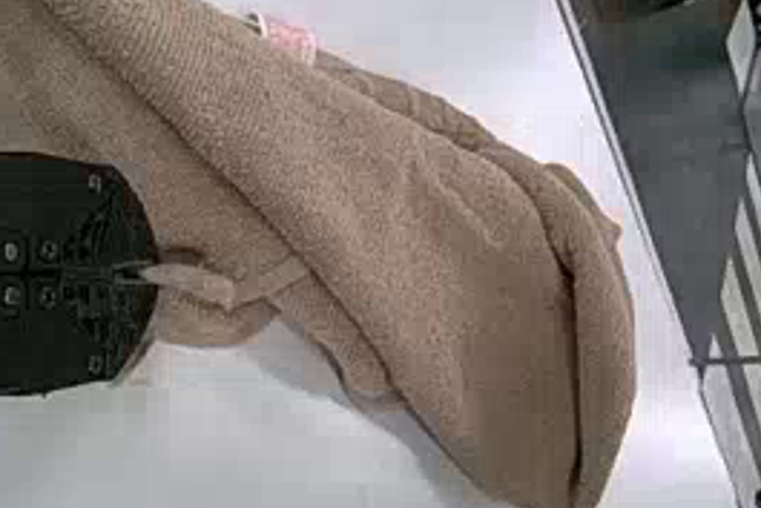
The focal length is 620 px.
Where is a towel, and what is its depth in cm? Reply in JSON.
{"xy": [354, 219], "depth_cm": 24.0}
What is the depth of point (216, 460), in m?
0.221
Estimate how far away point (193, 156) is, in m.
0.208
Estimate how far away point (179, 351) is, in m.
0.216
